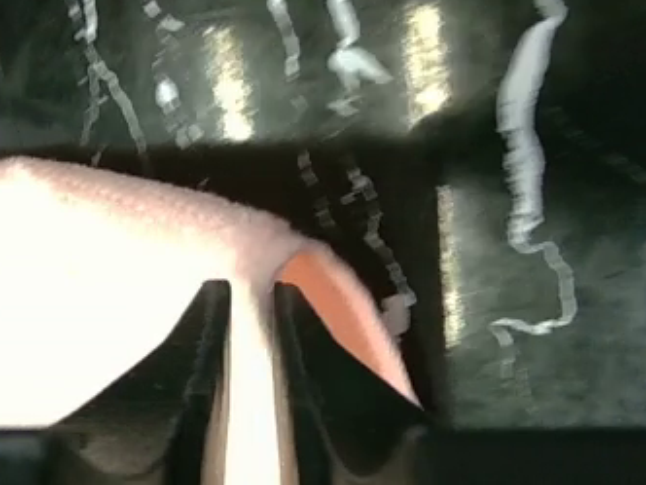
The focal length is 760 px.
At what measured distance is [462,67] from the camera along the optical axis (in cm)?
15.6

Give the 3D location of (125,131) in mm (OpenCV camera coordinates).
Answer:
(-56, -31, 211)

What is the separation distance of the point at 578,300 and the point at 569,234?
0.015 metres

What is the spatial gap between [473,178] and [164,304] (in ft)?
0.301

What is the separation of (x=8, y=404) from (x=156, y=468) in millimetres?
256

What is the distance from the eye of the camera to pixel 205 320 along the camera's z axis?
120 mm

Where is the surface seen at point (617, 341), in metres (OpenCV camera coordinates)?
(0.061, 0.020, 0.165)

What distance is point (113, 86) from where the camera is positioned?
206mm

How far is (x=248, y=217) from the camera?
0.187m

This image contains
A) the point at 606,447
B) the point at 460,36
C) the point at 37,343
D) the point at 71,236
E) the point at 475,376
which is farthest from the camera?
the point at 37,343

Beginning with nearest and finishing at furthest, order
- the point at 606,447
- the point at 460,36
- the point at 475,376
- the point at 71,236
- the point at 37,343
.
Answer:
the point at 606,447, the point at 460,36, the point at 475,376, the point at 71,236, the point at 37,343

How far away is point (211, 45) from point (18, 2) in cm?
7.0

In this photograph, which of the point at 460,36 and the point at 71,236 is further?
the point at 71,236

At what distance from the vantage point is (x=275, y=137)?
18.6 centimetres

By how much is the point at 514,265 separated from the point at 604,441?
13.6 cm

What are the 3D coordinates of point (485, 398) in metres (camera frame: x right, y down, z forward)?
(0.038, 0.037, 0.188)

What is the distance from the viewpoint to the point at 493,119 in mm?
157

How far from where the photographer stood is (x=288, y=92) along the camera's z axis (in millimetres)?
179

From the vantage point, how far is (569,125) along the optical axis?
0.150 metres

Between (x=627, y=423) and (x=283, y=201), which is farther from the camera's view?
(x=283, y=201)

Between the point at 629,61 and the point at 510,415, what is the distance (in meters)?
0.087

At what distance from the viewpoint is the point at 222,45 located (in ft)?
0.597
